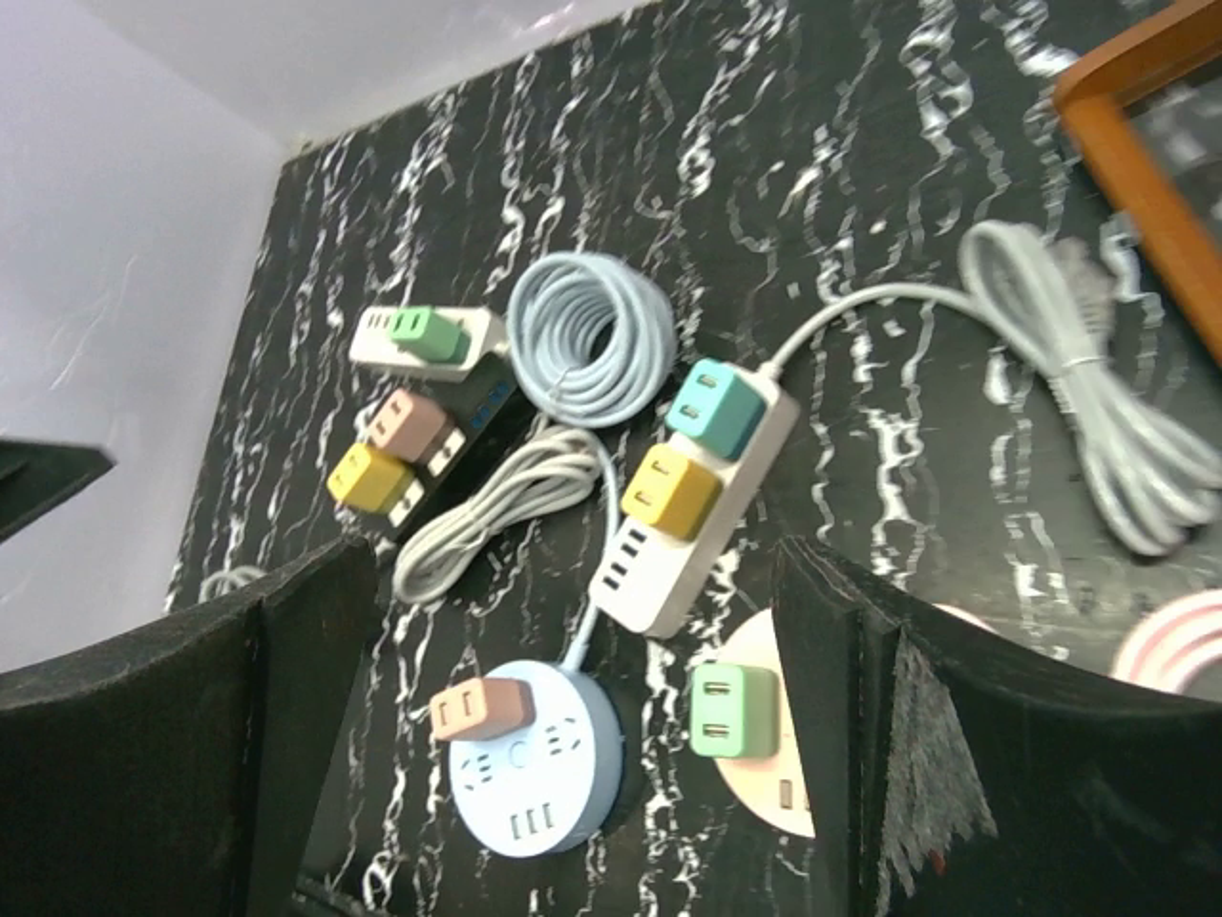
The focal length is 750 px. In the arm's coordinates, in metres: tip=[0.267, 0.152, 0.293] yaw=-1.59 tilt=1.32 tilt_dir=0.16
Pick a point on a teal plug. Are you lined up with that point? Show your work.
Teal plug: at (716, 405)
Spot straight below the gripper: (906, 676)
Error right in the picture ~ -0.054 m
Error up in the picture ~ 0.128 m
Picture right, in the arm's axes = (cos(yaw), sin(yaw)) = (cos(-1.59), sin(-1.59)) = (-0.019, -1.000)
Picture up, in the arm's axes = (-sin(yaw), cos(yaw)) = (1.000, -0.019)
Move = error right * picture right + error up * picture up = -0.054 * (-0.019, -1.000) + 0.128 * (1.000, -0.019) = (0.129, 0.052) m
Goal = tip + move = (0.267, 0.152) + (0.129, 0.052) = (0.396, 0.204) m
Length of the move = sqrt(0.129**2 + 0.052**2) = 0.139 m
Lined up (within 0.02 m)? 0.139 >= 0.02, so no
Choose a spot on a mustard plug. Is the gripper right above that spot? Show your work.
Mustard plug: at (669, 491)
Spot straight below the gripper: (906, 676)
Error right in the picture ~ -0.084 m
Error up in the picture ~ 0.089 m
Picture right, in the arm's axes = (cos(yaw), sin(yaw)) = (cos(-1.59), sin(-1.59)) = (-0.019, -1.000)
Picture up, in the arm's axes = (-sin(yaw), cos(yaw)) = (1.000, -0.019)
Move = error right * picture right + error up * picture up = -0.084 * (-0.019, -1.000) + 0.089 * (1.000, -0.019) = (0.091, 0.082) m
Goal = tip + move = (0.267, 0.152) + (0.091, 0.082) = (0.358, 0.234) m
Length of the move = sqrt(0.091**2 + 0.082**2) = 0.122 m
Lined up (within 0.02 m)? 0.122 >= 0.02, so no
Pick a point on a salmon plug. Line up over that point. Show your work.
Salmon plug: at (478, 711)
Spot straight below the gripper: (906, 676)
Error right in the picture ~ -0.206 m
Error up in the picture ~ -0.011 m
Picture right, in the arm's axes = (cos(yaw), sin(yaw)) = (cos(-1.59), sin(-1.59)) = (-0.019, -1.000)
Picture up, in the arm's axes = (-sin(yaw), cos(yaw)) = (1.000, -0.019)
Move = error right * picture right + error up * picture up = -0.206 * (-0.019, -1.000) + (-0.011) * (1.000, -0.019) = (-0.007, 0.206) m
Goal = tip + move = (0.267, 0.152) + (-0.007, 0.206) = (0.260, 0.358) m
Length of the move = sqrt((-0.007)**2 + 0.206**2) = 0.206 m
Lined up already (within 0.02 m)? 0.206 >= 0.02, so no
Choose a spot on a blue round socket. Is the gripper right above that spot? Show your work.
Blue round socket: at (535, 784)
Spot straight below the gripper: (906, 676)
Error right in the picture ~ -0.203 m
Error up in the picture ~ -0.048 m
Picture right, in the arm's axes = (cos(yaw), sin(yaw)) = (cos(-1.59), sin(-1.59)) = (-0.019, -1.000)
Picture up, in the arm's axes = (-sin(yaw), cos(yaw)) = (1.000, -0.019)
Move = error right * picture right + error up * picture up = -0.203 * (-0.019, -1.000) + (-0.048) * (1.000, -0.019) = (-0.044, 0.204) m
Goal = tip + move = (0.267, 0.152) + (-0.044, 0.204) = (0.223, 0.356) m
Length of the move = sqrt((-0.044)**2 + 0.204**2) = 0.209 m
Lined up (within 0.02 m)? 0.209 >= 0.02, so no
